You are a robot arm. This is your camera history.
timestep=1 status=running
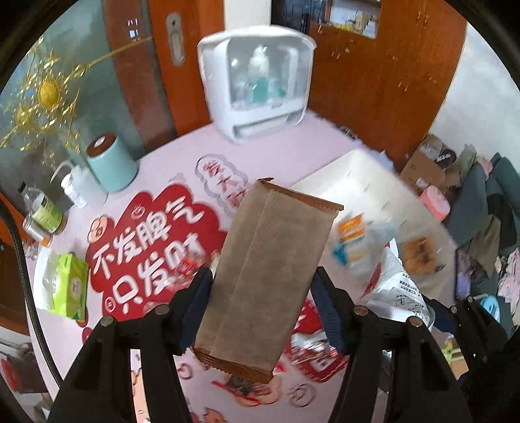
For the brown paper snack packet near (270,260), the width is 5.4 cm.
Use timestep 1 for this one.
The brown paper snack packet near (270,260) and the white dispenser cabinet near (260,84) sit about 47.6 cm from each other.
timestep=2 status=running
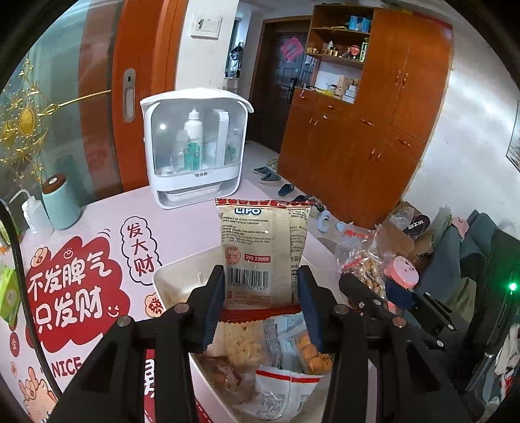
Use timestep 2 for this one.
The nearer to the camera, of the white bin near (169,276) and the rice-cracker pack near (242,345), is the rice-cracker pack.
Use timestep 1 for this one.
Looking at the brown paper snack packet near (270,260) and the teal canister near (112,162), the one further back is the teal canister.
